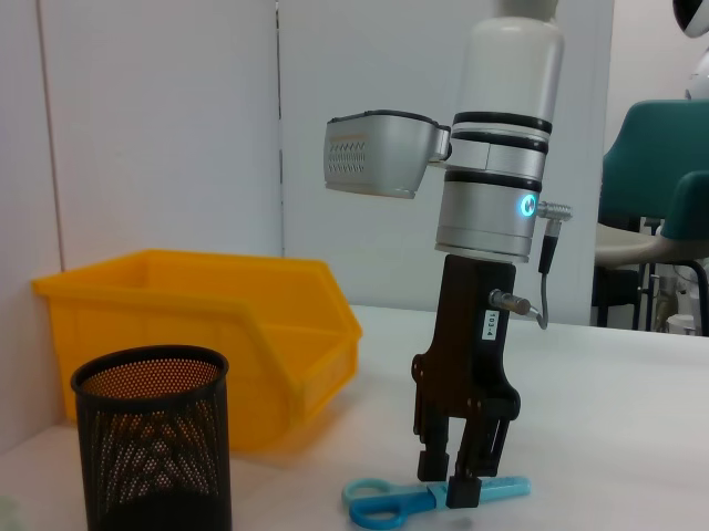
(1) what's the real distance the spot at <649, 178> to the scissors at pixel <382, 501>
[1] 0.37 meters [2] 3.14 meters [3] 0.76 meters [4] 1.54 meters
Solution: [4] 1.54 meters
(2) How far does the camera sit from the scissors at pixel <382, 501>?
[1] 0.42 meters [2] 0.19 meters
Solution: [1] 0.42 meters
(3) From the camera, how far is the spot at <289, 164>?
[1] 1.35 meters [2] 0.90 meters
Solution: [2] 0.90 meters
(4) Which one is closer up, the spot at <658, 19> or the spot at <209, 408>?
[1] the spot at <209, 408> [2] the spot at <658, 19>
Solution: [1] the spot at <209, 408>
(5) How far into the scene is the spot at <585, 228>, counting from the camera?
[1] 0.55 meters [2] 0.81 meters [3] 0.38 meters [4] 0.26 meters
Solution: [2] 0.81 meters
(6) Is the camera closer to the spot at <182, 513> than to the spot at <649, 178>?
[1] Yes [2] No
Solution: [1] Yes
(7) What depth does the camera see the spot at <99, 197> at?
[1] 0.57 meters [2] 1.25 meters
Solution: [1] 0.57 meters
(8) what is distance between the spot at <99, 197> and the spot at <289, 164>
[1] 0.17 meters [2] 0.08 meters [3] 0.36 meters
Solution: [3] 0.36 meters
